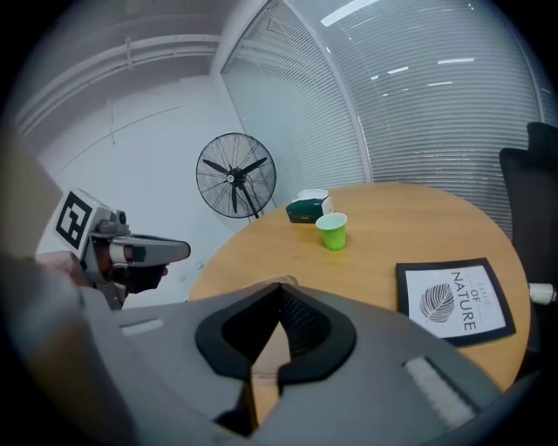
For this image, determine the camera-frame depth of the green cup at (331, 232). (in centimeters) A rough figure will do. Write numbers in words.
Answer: Twenty-eight centimetres
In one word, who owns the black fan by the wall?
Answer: Unknown
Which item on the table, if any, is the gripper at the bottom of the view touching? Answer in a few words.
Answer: None of them
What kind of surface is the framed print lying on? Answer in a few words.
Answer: A wooden tabletop
